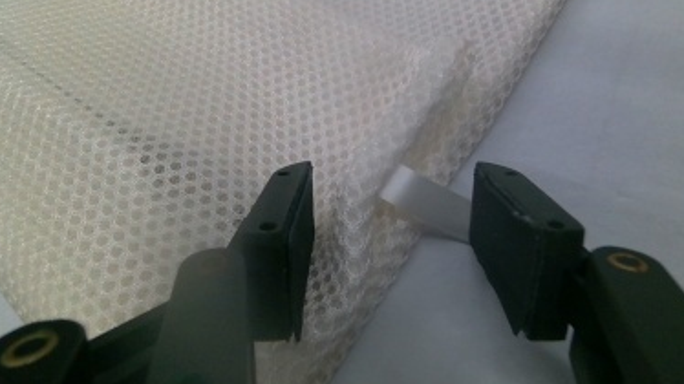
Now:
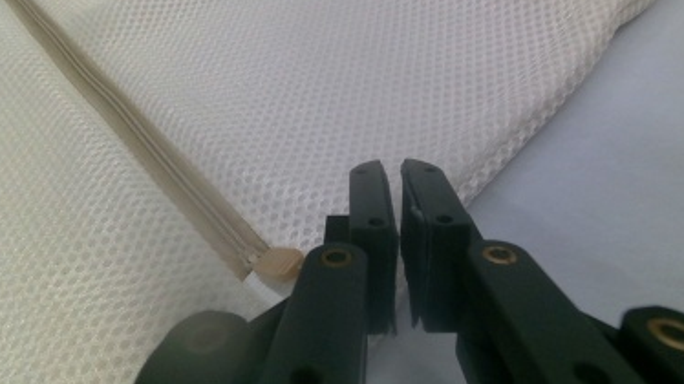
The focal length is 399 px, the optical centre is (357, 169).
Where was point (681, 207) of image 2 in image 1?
[589, 70]
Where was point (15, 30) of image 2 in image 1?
out of view
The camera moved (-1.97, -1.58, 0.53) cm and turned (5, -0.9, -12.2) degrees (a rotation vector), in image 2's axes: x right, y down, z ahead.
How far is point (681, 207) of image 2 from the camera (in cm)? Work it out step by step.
In image 1: (589, 70)
Lens distortion: small
Without the rotation = (589, 70) rotated by (-5, 0.9, 12.2) degrees = (607, 157)
Parallax in x = 607 − 681 = -74 px
Pixels from centre = 607 − 357 = 250 px
Depth = (focal length × move right − pixels from centre × move ahead) / parallax = (399 × (-1.97) − 250 × 0.53) / (-74) = (-786.03 − 132.5) / (-74) = -918.53 / (-74) = 12.4 cm
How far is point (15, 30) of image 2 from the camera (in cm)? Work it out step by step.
In image 1: out of view, so can't triangulate
Estimated depth ≈ 21.9 cm
